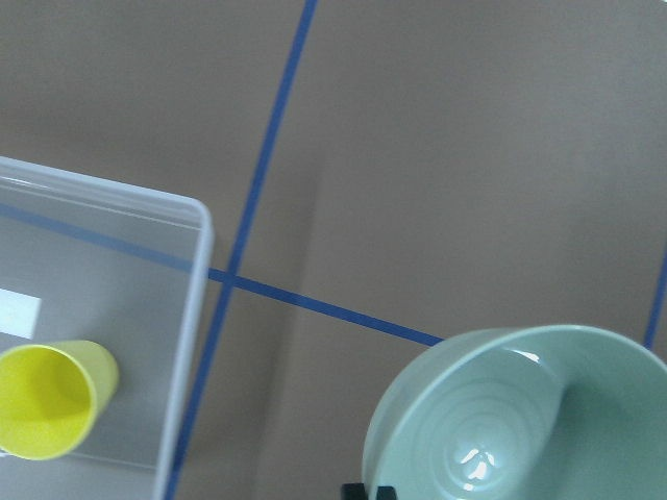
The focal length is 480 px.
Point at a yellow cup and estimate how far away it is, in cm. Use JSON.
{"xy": [56, 385], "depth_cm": 34.3}
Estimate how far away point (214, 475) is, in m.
0.371
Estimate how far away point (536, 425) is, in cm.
21.1
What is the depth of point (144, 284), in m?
0.362
